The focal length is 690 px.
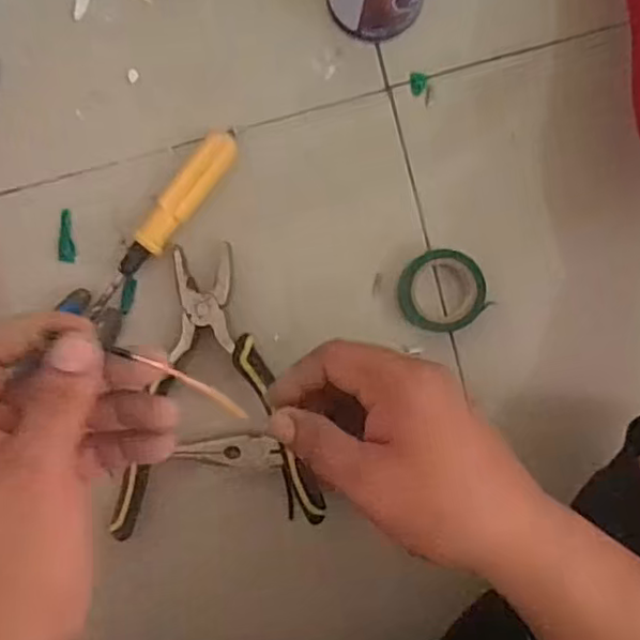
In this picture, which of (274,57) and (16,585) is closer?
(16,585)

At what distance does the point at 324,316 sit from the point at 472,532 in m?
0.211

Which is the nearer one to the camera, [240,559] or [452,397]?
[452,397]

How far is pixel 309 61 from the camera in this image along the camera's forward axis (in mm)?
487

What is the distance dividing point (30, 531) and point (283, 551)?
0.864 feet

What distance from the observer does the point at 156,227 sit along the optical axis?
1.535 feet

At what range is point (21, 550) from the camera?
9.58 inches

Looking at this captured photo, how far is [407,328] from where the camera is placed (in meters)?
0.493

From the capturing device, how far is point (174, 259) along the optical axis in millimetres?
478

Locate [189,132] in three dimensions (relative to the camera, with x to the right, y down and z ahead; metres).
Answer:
(-0.093, -0.134, 0.487)

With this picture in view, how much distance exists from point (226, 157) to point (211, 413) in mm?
178

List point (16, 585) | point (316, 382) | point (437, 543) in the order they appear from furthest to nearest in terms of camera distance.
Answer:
1. point (316, 382)
2. point (437, 543)
3. point (16, 585)

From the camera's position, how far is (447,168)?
19.50 inches

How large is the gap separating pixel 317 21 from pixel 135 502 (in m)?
0.357

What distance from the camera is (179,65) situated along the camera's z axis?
0.483m

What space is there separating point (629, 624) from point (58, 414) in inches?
9.79

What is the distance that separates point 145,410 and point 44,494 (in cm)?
7.0

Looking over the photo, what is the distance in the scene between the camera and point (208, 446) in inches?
19.07

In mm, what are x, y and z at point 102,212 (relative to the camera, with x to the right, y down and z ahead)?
(-158, -78, 490)

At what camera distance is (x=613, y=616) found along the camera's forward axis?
0.981 feet

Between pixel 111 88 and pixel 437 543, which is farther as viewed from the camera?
pixel 111 88

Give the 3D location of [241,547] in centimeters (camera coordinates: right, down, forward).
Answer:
(-5.6, 16.0, 48.3)

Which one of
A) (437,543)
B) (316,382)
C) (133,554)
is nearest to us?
(437,543)
